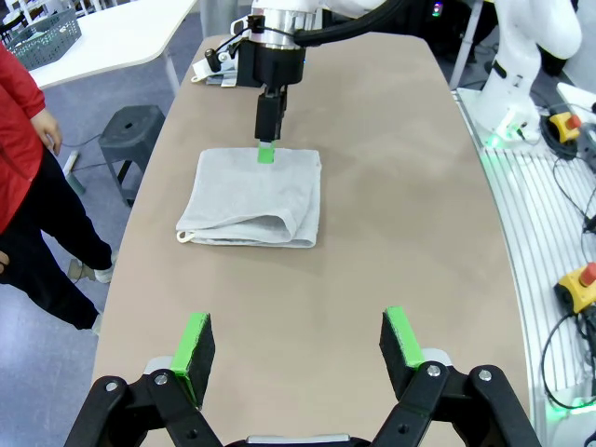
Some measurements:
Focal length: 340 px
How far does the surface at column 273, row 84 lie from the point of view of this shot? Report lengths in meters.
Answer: 0.42m.
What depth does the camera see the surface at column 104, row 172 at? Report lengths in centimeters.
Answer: 175cm.
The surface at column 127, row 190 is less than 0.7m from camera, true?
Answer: No.
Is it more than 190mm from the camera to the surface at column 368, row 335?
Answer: Yes.
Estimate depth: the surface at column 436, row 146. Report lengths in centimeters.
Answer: 56cm.
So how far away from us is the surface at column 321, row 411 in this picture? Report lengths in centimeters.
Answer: 36cm.
